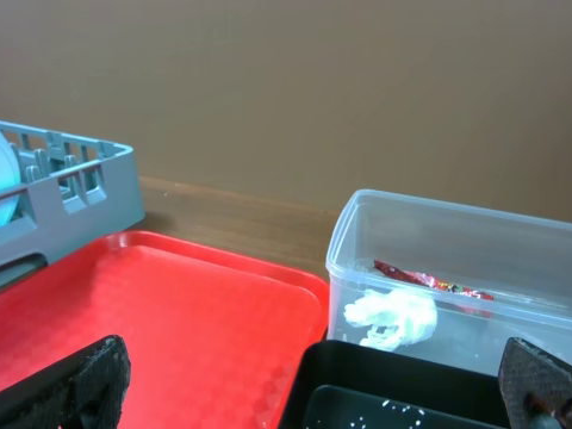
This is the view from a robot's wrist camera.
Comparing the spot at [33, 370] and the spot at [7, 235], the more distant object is the spot at [7, 235].
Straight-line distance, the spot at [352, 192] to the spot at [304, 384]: 376 millimeters.
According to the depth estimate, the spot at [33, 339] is 350 millimeters from the camera.
